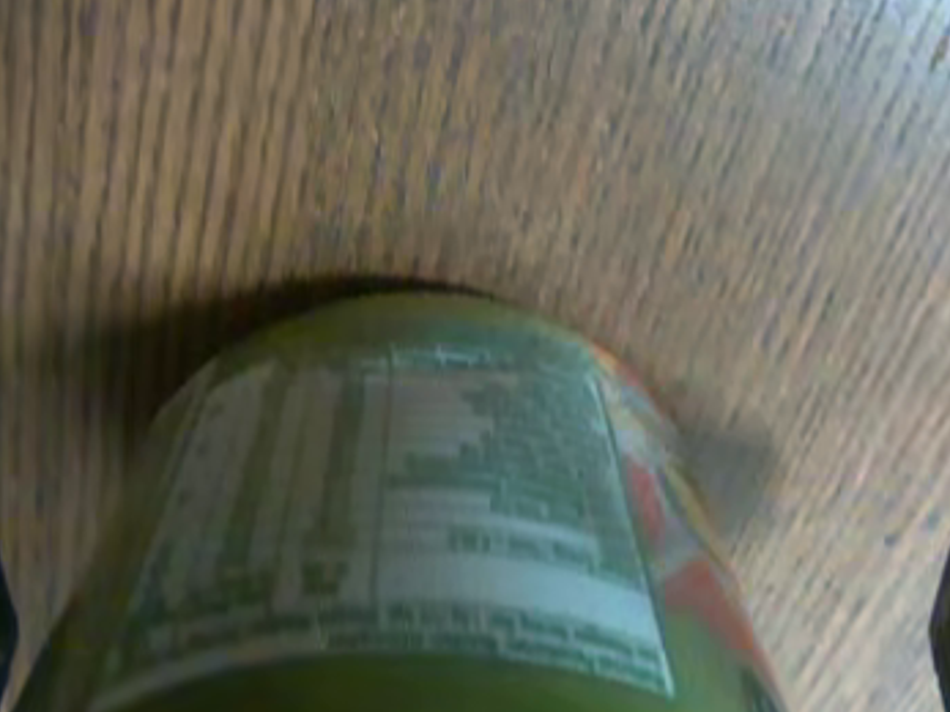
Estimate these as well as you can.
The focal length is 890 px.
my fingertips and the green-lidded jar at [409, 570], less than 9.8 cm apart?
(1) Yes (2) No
1

